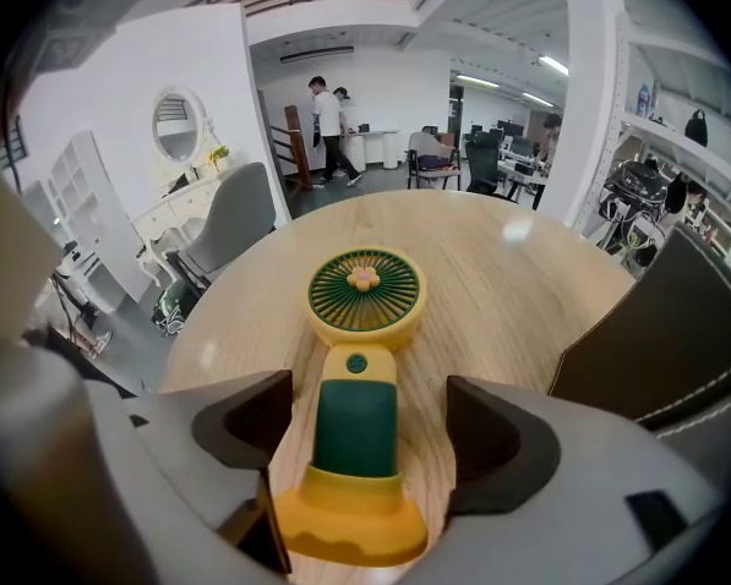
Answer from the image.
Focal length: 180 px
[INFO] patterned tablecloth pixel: not in frame
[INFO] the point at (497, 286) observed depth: 0.153 meters
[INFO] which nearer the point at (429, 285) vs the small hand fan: the small hand fan
